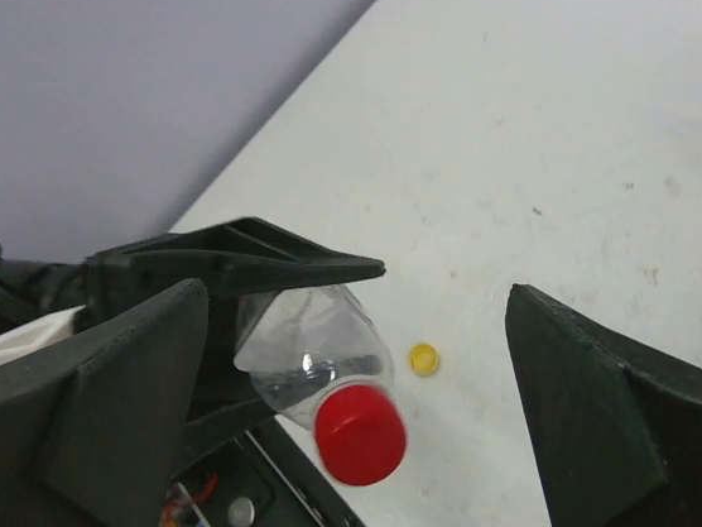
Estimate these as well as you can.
(1) Held up as a printed transparency and seen from its printed side, which side of the yellow cap located at (423,357) would the labelled bottle located at (312,350) be on, left or right?
Solution: left
(2) If the rule is 'grab the red cap located at (360,435) unless it is closer to the camera than the yellow cap located at (423,357)', should the red cap located at (360,435) be grabbed?
Solution: no
(3) Suppose a detector swapped the horizontal pixel positions of the yellow cap located at (423,357) and the labelled bottle located at (312,350), with x growing rightward. Would the x-value it gives the yellow cap located at (423,357) be too small or too large?
Solution: too small
(4) Adding atmospheric haze in post, where far objects fade toward gray, which of the yellow cap located at (423,357) or the labelled bottle located at (312,350) would keep more of its original color?
Solution: the labelled bottle
